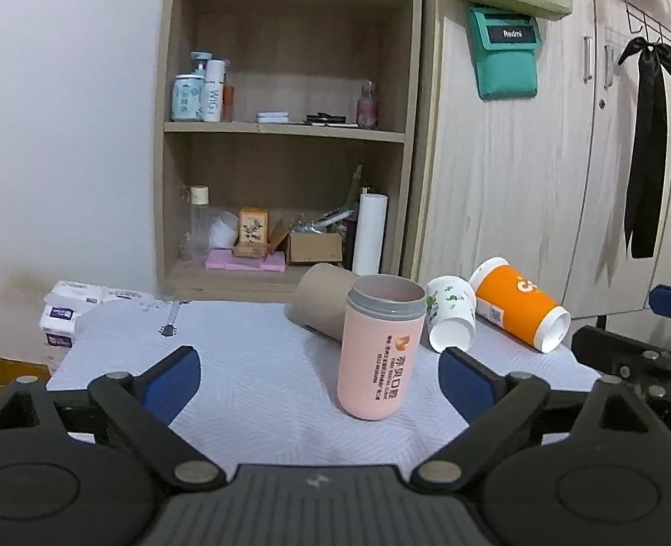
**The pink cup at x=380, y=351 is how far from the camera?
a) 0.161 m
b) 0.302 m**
b

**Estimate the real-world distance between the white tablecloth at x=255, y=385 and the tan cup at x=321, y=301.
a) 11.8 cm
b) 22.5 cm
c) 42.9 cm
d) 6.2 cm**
a

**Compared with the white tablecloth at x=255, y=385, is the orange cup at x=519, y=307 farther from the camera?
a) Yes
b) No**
a

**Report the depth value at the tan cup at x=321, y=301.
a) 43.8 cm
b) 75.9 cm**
a

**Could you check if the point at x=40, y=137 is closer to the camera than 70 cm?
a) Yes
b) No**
b

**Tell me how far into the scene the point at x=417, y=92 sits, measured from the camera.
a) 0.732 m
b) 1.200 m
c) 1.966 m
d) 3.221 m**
a

